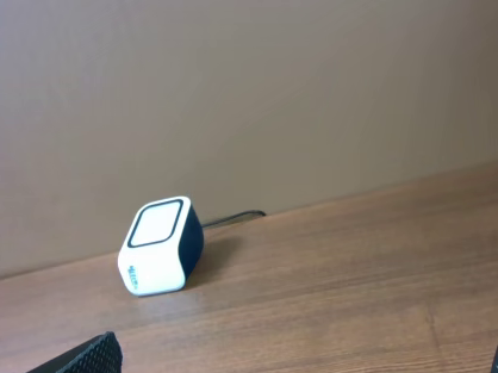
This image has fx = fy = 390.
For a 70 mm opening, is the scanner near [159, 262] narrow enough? No.
